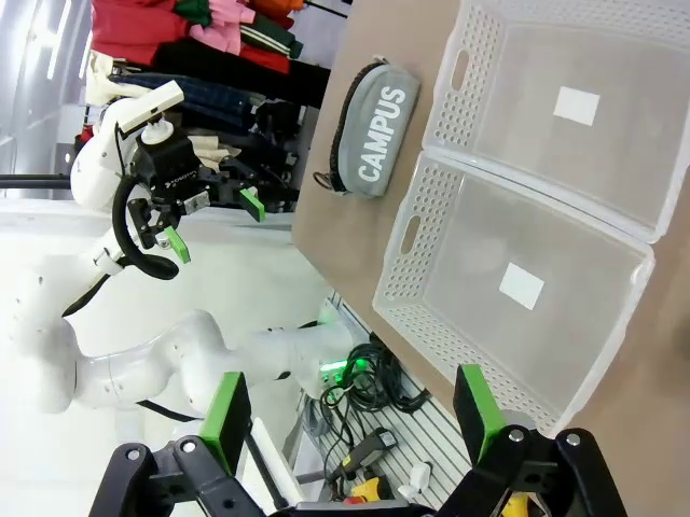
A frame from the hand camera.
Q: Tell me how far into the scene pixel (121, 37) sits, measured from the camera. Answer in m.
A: 1.183m
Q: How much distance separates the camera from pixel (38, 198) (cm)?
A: 164.9cm
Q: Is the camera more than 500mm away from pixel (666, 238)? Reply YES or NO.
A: NO
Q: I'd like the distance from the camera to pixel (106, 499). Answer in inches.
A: 2.9in
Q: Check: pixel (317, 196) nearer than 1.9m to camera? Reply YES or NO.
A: YES
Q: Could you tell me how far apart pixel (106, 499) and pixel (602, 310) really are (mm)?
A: 386mm
